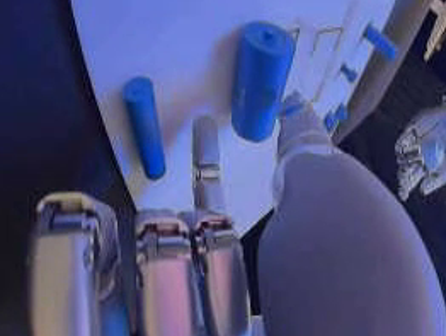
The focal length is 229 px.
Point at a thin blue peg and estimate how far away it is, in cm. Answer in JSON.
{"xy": [145, 125], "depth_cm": 10.0}
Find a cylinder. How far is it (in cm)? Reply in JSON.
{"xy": [259, 81], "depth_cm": 12.4}
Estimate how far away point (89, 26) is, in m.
0.067
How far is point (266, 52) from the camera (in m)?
0.111
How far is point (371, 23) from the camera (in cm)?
24.0
